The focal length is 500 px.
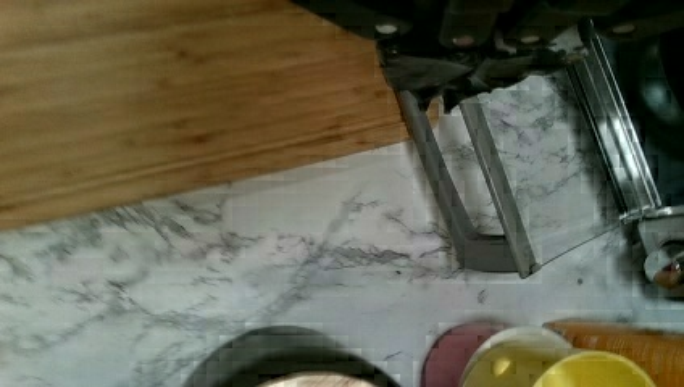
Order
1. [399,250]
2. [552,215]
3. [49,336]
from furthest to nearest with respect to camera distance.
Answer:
1. [552,215]
2. [399,250]
3. [49,336]

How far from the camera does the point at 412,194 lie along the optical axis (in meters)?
0.447

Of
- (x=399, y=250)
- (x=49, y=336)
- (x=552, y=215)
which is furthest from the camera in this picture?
(x=552, y=215)

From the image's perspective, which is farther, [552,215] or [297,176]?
[552,215]

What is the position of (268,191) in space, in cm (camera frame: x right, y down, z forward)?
(-6.8, 0.2, 41.4)

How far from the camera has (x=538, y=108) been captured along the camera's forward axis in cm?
49.0

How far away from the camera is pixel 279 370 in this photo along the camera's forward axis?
0.254 m

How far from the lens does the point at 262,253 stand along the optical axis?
0.405 metres

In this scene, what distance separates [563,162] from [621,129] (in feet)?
0.188

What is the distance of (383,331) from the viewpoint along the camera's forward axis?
1.373ft

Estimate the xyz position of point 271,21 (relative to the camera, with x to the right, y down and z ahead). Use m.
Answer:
(-0.066, -0.141, 0.422)

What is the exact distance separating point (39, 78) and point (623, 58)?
49.8cm

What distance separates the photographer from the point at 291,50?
0.422 m

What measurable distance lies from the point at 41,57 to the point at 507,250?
0.379m

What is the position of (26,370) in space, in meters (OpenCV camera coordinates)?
(-0.227, 0.128, 0.349)

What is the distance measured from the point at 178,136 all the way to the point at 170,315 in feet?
0.451

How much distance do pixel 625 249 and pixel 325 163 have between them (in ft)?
1.020

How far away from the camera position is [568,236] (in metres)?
0.479

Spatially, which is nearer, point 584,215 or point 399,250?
point 399,250

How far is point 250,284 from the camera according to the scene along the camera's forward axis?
39.8cm

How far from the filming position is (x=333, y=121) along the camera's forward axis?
0.421 meters

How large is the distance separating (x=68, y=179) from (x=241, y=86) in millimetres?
146

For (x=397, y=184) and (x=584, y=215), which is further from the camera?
(x=584, y=215)
